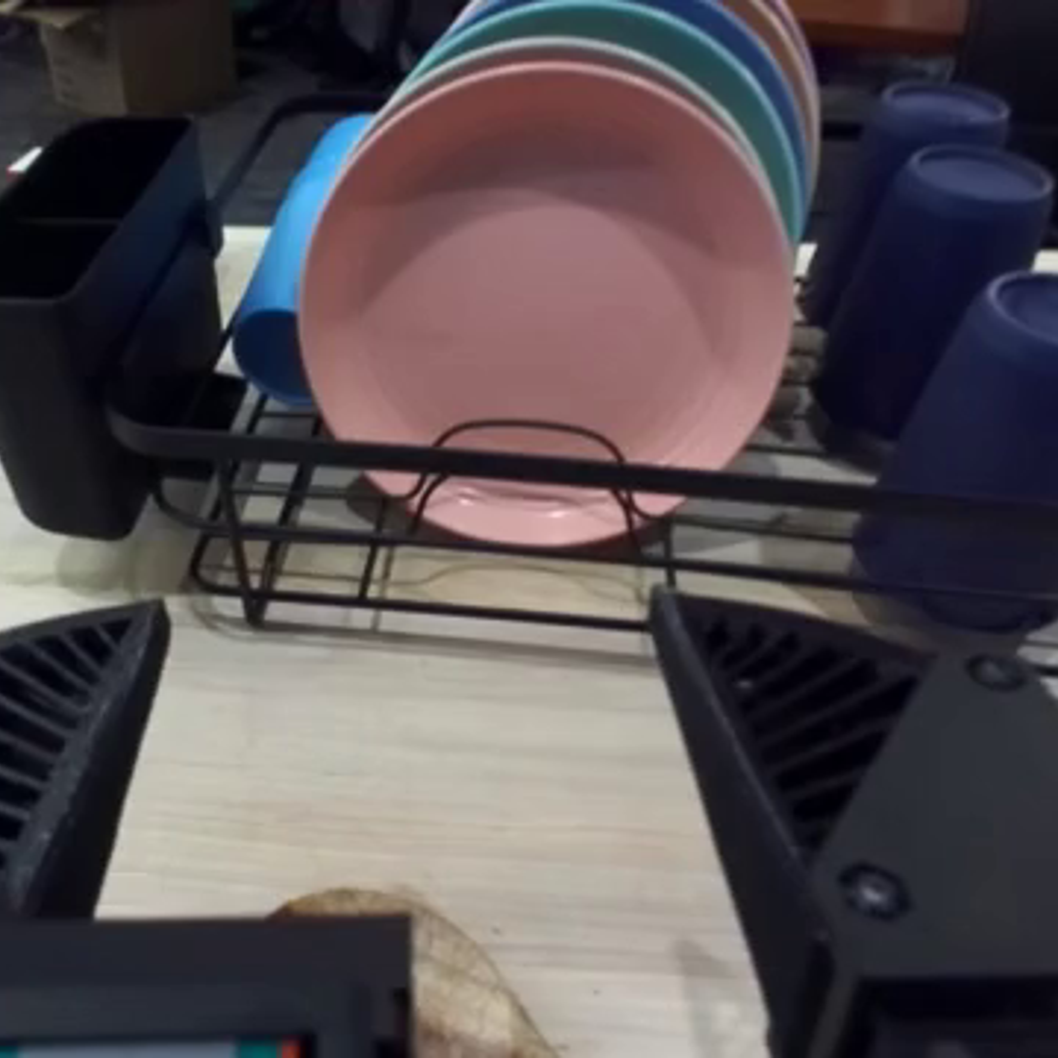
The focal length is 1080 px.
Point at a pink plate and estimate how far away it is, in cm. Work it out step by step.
Pixel: (548, 280)
Opposite edges: (311, 239), (789, 277)
Size in the image = √((789 − 311)² + (277 − 239)²) = 480 px
Real size ≈ 16.8 cm
Distance = focal length × real size / size in the image = 1080 × 16.8 / 480 = 37.8 cm
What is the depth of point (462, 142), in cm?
37.3
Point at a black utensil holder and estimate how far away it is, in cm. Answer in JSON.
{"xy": [66, 310], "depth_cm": 31.7}
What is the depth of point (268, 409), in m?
0.480
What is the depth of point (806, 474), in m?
0.465
